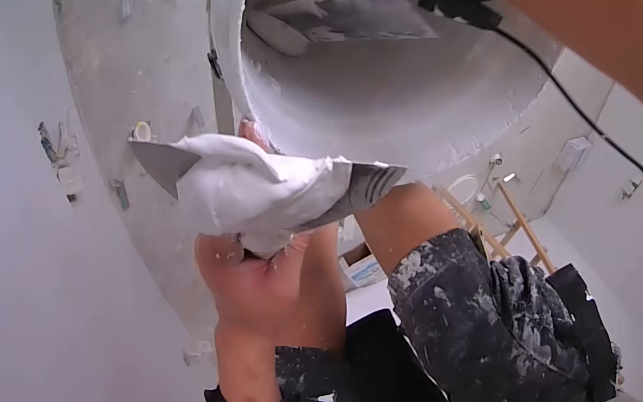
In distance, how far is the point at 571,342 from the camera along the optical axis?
0.245 meters

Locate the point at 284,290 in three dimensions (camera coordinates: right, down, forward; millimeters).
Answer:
(-27, 61, 256)

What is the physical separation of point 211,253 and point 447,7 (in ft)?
0.851

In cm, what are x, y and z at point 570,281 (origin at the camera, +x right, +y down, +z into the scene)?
(20.3, 7.4, 26.2)

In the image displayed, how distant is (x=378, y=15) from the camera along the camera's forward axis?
1.026ft

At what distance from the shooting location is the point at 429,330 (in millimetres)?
267

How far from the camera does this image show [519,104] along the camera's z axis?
323 mm

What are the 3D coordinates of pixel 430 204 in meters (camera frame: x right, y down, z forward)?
(0.107, 0.004, 0.362)

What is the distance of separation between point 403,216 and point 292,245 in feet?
0.484

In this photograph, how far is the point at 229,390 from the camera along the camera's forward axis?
0.286 metres

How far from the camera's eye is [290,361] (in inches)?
15.99

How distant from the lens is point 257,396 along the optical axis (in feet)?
0.914

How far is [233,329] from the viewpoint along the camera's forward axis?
0.915 ft

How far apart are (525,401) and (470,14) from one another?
318 mm

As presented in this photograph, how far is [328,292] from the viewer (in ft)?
1.730
